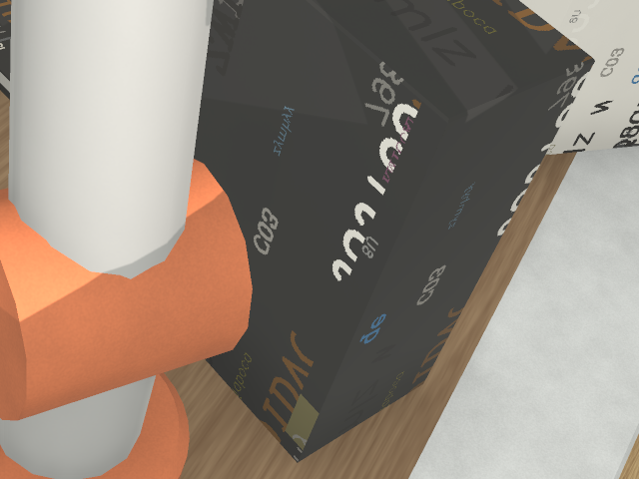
Can you measure point (319,122) to the box @ (368,185)? Measure in centimeters. Answer: 2.4
In this picture, how far from the camera is point (264,275)? Measure in centimeters. Answer: 38.1
What's the length of the vector from point (12,125) to point (453,376)? Measure in centimeters. Answer: 23.5
Work out how far point (273,361) is from the camera's viewpoint. Measure in centimeters. Answer: 39.4
Depth of the box @ (368,185) from the viewer? Measure in centimeters. Answer: 32.8
Tell me how far it is between point (264,275) and point (176,171). Measure in centimeters. Answer: 11.1
does the camera sit more than 20 cm from point (467,385)
Reply YES or NO. Answer: YES
From the camera's point of view, which is nearer: point (319,122) or point (12,125)? Answer: point (12,125)
